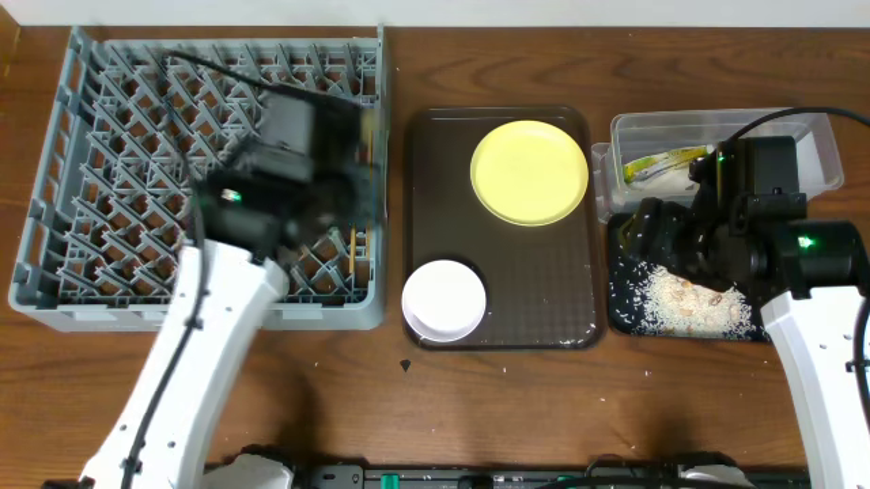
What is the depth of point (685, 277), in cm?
64.7
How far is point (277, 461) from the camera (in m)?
0.69
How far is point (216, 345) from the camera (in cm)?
42.0
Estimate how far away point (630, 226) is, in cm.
70.6
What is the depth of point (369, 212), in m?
0.62
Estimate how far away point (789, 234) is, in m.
0.47
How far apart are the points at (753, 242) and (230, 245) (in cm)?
39.3
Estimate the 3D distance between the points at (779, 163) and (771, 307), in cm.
12.8
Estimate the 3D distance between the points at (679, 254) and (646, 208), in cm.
5.9
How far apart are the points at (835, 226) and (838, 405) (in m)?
0.14
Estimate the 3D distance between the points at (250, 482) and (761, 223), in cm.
50.6
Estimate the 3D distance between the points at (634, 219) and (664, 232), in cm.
6.0
